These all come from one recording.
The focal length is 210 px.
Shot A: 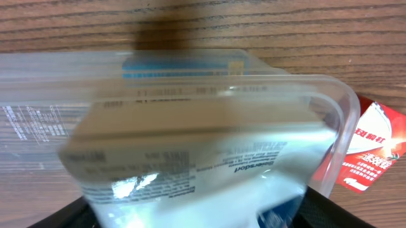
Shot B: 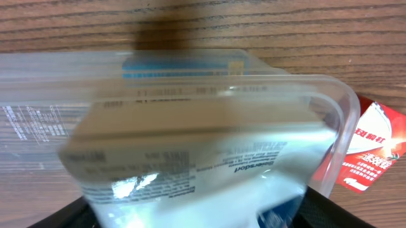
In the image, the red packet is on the right.
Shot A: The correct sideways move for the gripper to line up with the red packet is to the right.
